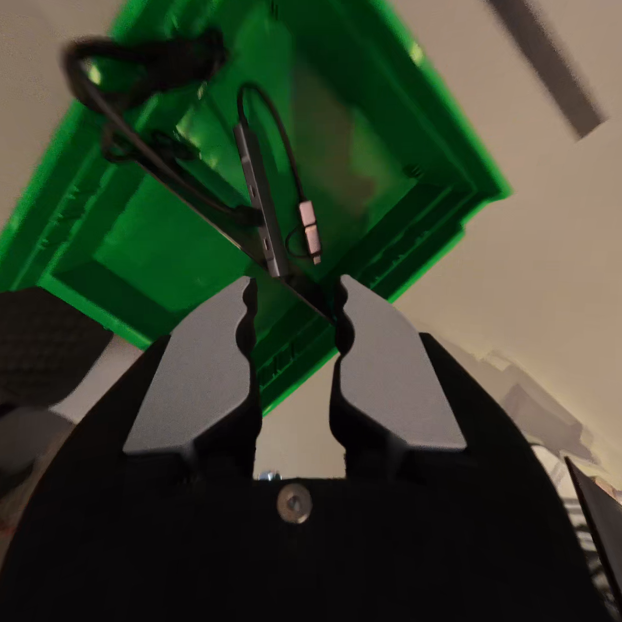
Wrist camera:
Need depth of point (236, 107) from the camera. I need it in cm. Answer in a sentence. -> In this image, the depth of point (236, 107) is roughly 23.0cm.
distance from camera to point (531, 505) (cm)? Answer in a sentence. -> Relative to the camera, point (531, 505) sits at a depth of 5.7cm.
At what distance from the camera does point (85, 223) appear (cm)? Answer in a sentence. -> Relative to the camera, point (85, 223) sits at a depth of 22.1cm.
Which has the lower depth value, point (126, 43) or point (574, 96)? Answer in a sentence. -> In the depth comparison of point (126, 43) and point (574, 96), the closer one is point (126, 43).
Can you tell me whether point (533, 328) or point (9, 283) is closer to the camera? Answer in a sentence. -> Weighing point (533, 328) against point (9, 283) for camera distance, the nearer is point (9, 283).
